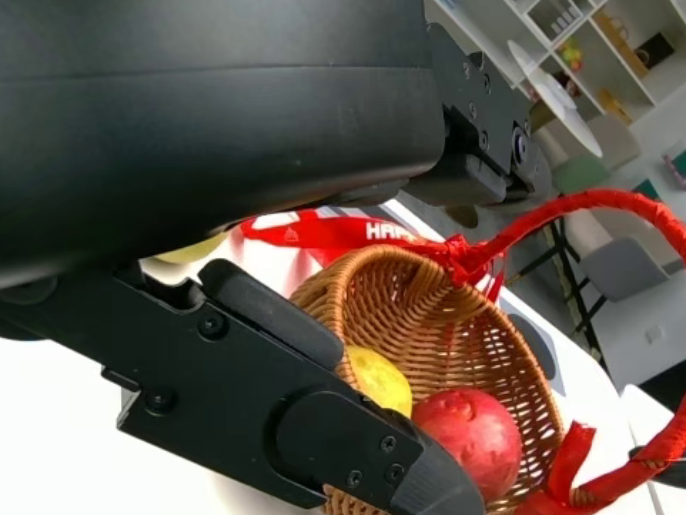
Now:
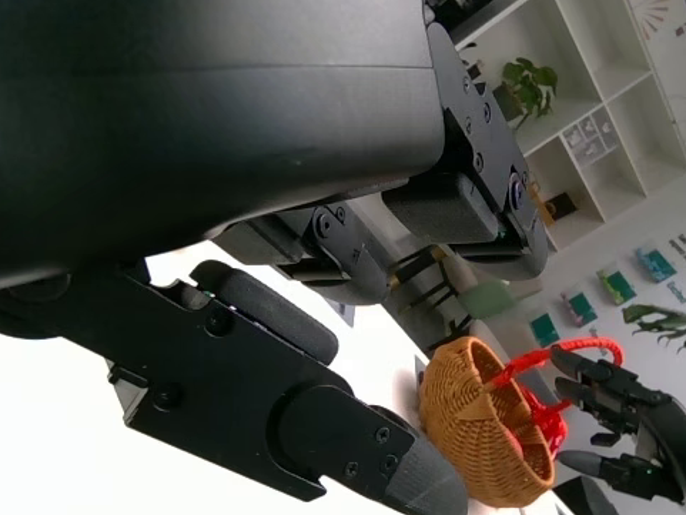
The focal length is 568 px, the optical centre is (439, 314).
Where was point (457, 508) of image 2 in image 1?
on the gripper
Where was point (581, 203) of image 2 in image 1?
[679, 42]
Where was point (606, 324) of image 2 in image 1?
out of view
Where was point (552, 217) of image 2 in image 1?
[646, 66]
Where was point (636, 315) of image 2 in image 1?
out of view
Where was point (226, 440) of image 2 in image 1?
on the gripper
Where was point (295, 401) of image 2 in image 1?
on the gripper
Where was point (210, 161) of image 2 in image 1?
on the gripper
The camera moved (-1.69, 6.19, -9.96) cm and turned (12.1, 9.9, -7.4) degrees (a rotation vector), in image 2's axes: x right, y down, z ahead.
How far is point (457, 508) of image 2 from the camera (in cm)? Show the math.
Match in image 1: it moves with the camera, so can't triangulate
Estimated depth ≈ 12.7 cm
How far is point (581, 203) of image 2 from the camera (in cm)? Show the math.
Match in image 1: (679, 42)
Lens distortion: small
Without the rotation = (679, 42) rotated by (-12.1, -9.9, 7.4) degrees = (580, 211)
Shift in y = 211 - 203 = 8 px, too small to triangulate
Estimated depth ≈ 422.1 cm
